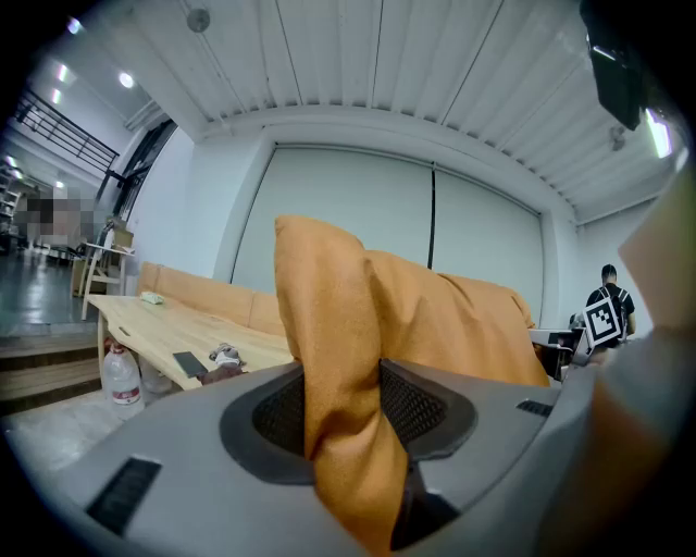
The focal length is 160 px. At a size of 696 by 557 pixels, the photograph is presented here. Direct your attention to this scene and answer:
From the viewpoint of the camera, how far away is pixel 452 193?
55.06 inches

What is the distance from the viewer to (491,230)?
4.428 ft

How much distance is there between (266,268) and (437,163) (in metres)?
2.033

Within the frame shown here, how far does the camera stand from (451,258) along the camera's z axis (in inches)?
52.40

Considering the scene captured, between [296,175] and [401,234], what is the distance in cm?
118.6

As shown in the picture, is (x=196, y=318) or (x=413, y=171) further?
(x=413, y=171)

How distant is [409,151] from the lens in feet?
4.532

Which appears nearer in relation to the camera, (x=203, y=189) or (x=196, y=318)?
(x=196, y=318)

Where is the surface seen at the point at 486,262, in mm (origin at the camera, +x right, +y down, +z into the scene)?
(1383, -155, 1317)

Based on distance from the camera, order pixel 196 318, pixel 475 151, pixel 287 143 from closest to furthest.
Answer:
1. pixel 196 318
2. pixel 475 151
3. pixel 287 143

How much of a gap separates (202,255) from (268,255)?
1.968ft

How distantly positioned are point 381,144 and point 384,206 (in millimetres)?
712

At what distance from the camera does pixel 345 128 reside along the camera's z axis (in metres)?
1.285

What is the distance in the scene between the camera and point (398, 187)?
4.638 feet

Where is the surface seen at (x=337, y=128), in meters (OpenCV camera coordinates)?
(-0.078, -1.488, 1.296)

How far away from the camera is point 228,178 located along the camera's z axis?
124.9cm

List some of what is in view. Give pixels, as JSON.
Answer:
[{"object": "long wooden table", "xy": [175, 336]}, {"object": "orange fabric", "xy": [342, 404]}, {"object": "water bottle", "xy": [121, 374]}]

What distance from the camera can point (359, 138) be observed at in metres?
1.362
